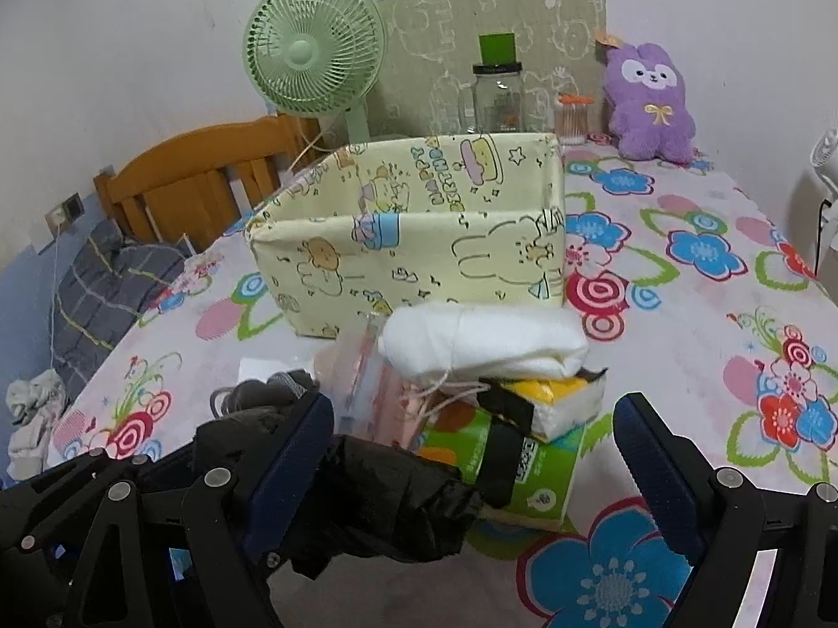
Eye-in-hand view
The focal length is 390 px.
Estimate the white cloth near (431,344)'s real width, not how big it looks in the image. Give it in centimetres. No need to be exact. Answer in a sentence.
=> The real width of the white cloth near (431,344) is roughly 3 cm.
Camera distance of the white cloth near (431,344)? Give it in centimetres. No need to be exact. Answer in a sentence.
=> The estimated depth of the white cloth near (431,344) from the camera is 15 cm.
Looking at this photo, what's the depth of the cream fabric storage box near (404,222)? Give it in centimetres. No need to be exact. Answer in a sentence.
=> The camera sees the cream fabric storage box near (404,222) at a depth of 19 cm.
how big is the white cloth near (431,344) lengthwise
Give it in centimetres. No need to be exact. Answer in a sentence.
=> The estimated length of the white cloth near (431,344) is 9 cm.
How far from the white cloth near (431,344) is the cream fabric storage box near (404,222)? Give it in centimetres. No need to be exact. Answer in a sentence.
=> Taking depth into account, the cream fabric storage box near (404,222) and the white cloth near (431,344) are 7 cm apart.
